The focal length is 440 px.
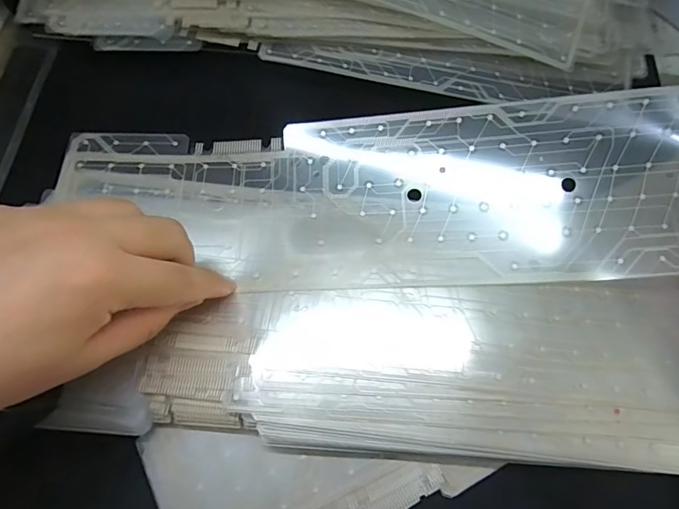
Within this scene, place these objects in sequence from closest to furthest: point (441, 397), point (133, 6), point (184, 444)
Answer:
point (441, 397)
point (184, 444)
point (133, 6)

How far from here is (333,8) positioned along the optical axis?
320 millimetres

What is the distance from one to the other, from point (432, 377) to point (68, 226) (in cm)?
18.6

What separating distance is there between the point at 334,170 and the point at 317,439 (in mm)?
160

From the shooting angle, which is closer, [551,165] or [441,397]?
[441,397]

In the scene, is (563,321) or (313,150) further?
(313,150)

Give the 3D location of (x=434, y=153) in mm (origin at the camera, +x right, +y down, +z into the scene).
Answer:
(60, -63, 271)

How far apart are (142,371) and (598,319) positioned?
259mm

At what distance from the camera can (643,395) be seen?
0.229 m

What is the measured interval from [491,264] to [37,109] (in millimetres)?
343

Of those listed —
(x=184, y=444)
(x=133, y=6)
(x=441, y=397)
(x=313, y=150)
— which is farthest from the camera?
(x=133, y=6)

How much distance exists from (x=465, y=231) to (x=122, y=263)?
0.598ft

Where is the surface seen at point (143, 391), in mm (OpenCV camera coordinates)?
(-105, 74, 244)

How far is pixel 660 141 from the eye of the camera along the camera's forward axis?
244mm

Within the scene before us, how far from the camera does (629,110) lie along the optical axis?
242 mm

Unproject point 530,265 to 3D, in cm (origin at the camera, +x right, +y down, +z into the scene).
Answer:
(11.3, 0.6, 25.0)

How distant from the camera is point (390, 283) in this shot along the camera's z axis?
0.254 metres

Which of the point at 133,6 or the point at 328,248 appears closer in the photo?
the point at 328,248

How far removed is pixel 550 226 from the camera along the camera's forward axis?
0.252 meters

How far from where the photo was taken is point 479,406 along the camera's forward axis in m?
0.228

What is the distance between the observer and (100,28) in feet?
1.067

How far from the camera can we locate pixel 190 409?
242 mm

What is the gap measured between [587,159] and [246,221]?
0.213 meters
